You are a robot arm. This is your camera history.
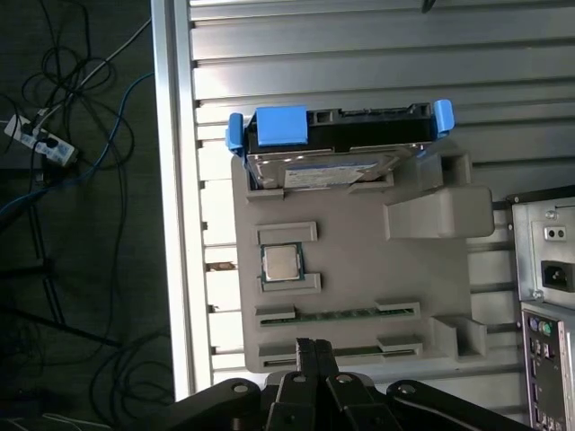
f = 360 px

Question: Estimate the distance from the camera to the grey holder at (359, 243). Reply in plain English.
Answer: In this image, the depth of the grey holder at (359, 243) is roughly 33.4 centimeters.

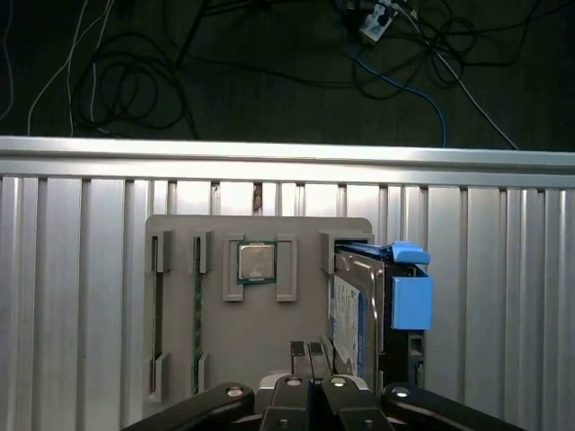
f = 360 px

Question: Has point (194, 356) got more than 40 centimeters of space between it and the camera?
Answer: no

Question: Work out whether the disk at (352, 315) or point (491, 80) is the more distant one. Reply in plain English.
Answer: Measured from the camera, the farther of the disk at (352, 315) and point (491, 80) is point (491, 80).

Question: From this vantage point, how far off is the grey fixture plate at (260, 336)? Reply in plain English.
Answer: Looking through the camera, the grey fixture plate at (260, 336) is about 32.3 centimeters away.

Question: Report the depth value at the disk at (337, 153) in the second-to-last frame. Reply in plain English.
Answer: Seen from the camera, the disk at (337, 153) in the second-to-last frame lies at a depth of 18.9 centimeters.

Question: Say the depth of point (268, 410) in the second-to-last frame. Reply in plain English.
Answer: The camera is separated from point (268, 410) in the second-to-last frame by 10.6 centimeters.

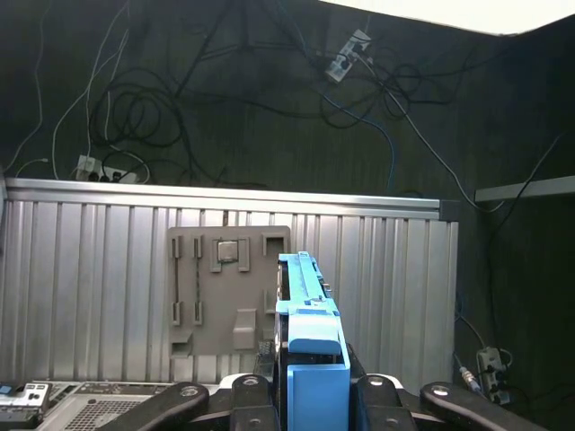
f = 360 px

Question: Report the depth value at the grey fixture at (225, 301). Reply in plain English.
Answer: The distance between the lens and the grey fixture at (225, 301) is 60.0 centimeters.

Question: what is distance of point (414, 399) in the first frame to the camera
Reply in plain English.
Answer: The camera's distance to point (414, 399) in the first frame comes out to 10.2 centimeters.

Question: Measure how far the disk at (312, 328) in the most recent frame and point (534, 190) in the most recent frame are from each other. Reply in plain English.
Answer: distance from the disk at (312, 328) in the most recent frame to point (534, 190) in the most recent frame is roughly 135.3 centimeters

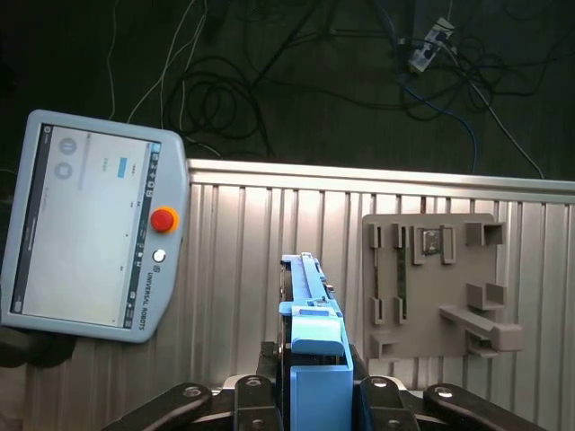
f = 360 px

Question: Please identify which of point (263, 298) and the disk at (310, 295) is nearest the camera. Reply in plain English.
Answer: Out of point (263, 298) and the disk at (310, 295), closest to the camera is the disk at (310, 295).

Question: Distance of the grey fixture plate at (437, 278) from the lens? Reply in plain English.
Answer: From the lens, the grey fixture plate at (437, 278) is about 53.7 centimeters away.

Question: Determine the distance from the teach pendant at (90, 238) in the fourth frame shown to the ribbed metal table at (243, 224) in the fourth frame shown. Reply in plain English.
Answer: A straight line from the teach pendant at (90, 238) in the fourth frame shown to the ribbed metal table at (243, 224) in the fourth frame shown would be 21.0 centimeters long.

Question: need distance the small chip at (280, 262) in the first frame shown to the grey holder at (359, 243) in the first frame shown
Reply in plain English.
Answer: The distance of the small chip at (280, 262) in the first frame shown from the grey holder at (359, 243) in the first frame shown is about 7.6 centimeters.

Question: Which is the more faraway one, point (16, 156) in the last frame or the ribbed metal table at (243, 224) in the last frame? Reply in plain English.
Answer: Seen from the camera, of point (16, 156) in the last frame and the ribbed metal table at (243, 224) in the last frame the further one is point (16, 156) in the last frame.

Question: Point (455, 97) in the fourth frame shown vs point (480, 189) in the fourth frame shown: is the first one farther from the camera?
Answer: yes

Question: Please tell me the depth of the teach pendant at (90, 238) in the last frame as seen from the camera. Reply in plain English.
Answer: In camera coordinates, the teach pendant at (90, 238) in the last frame has a depth of 48.5 centimeters.

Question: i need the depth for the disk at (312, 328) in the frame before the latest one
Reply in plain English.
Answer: The range from the camera to the disk at (312, 328) in the frame before the latest one is 11.2 centimeters.

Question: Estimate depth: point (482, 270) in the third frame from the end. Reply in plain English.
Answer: Looking through the camera, point (482, 270) in the third frame from the end is about 34.1 centimeters away.

